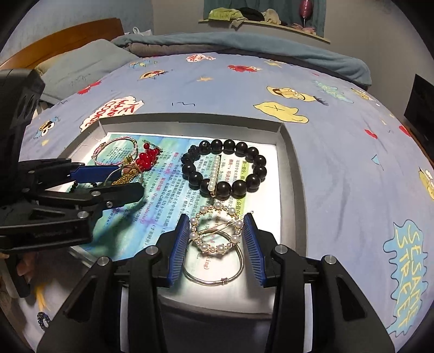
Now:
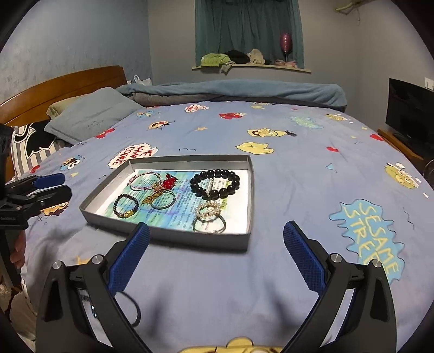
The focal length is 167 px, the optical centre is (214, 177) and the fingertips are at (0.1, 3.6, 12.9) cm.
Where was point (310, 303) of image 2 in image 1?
out of view
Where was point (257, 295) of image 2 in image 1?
out of view
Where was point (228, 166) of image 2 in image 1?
[246, 135]
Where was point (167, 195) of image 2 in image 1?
[143, 180]
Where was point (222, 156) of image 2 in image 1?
[237, 119]
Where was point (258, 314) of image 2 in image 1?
out of view
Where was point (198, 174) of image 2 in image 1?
[197, 146]
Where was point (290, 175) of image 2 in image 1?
[333, 158]
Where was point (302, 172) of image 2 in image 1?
[346, 157]
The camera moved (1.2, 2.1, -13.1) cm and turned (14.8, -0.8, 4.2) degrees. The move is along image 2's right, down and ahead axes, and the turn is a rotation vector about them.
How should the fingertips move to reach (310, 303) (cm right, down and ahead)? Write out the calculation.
Match in image 1: out of view, so can't triangulate
Depth ≈ 11.0 cm
Right of the camera ≈ 9.5 cm
Down from the camera ≈ 12.5 cm
From the fingertips = (right, down, depth) − fingertips = (9.5, 12.5, 11.0) − (0.1, 3.6, 12.9) = (9.4, 8.9, -1.9) cm
If I closed now, would that point be between the fingertips? no
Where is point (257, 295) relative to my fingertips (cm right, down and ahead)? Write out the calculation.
Match in image 1: out of view, so can't triangulate
Depth ≈ 13.0 cm
Right of the camera ≈ 4.2 cm
Down from the camera ≈ 11.5 cm
From the fingertips = (right, down, depth) − fingertips = (4.2, 11.5, 13.0) − (0.1, 3.6, 12.9) = (4.1, 7.9, 0.1) cm
If I closed now, would that point be between the fingertips? no
